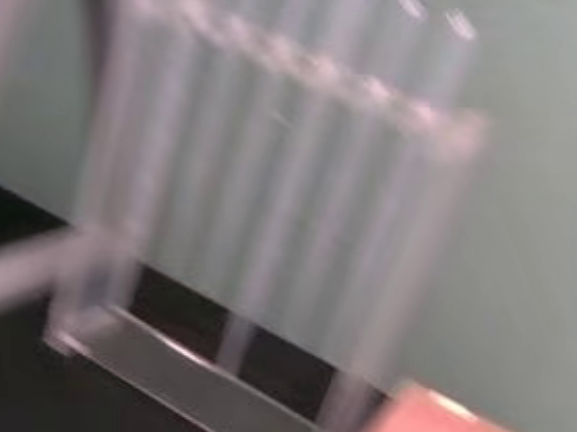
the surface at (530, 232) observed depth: 73.4 cm
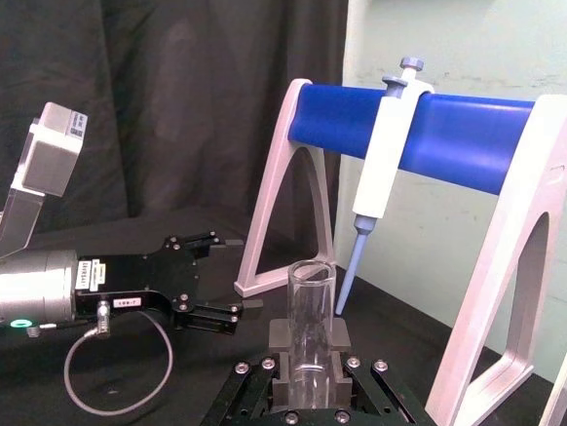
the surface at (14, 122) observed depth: 56.6 cm
